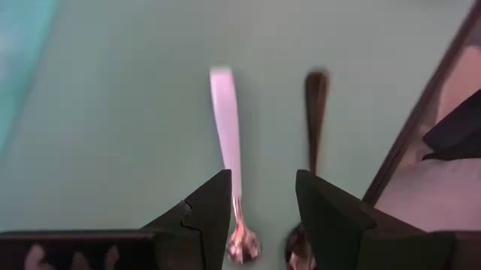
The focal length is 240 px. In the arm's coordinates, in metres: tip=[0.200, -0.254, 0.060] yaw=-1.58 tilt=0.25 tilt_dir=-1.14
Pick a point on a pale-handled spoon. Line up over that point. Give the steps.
Pale-handled spoon: at (228, 142)
Going straight down, the gripper lands at: (238, 145)
Error right in the image ≈ -0.007 m
Error up in the image ≈ 0.002 m
Image right, in the arm's axes = (cos(yaw), sin(yaw)) = (cos(-1.58), sin(-1.58)) = (-0.009, -1.000)
Image up, in the arm's axes = (-sin(yaw), cos(yaw)) = (1.000, -0.009)
Move = error right × image right + error up × image up = -0.007 × (-0.009, -1.000) + 0.002 × (1.000, -0.009) = (0.002, 0.007) m
New position = tip + move = (0.200, -0.254) + (0.002, 0.007) = (0.202, -0.247) m
Length of the move = √(0.002² + 0.007²) = 0.007 m
Lined up before the move (within 0.02 m)? 0.007 < 0.02, so yes
